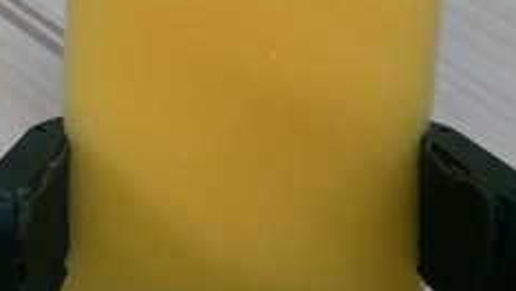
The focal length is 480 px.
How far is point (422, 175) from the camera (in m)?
0.087
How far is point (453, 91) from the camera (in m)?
0.211
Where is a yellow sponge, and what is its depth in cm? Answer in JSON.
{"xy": [252, 7], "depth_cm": 8.8}
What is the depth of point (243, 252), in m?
0.091
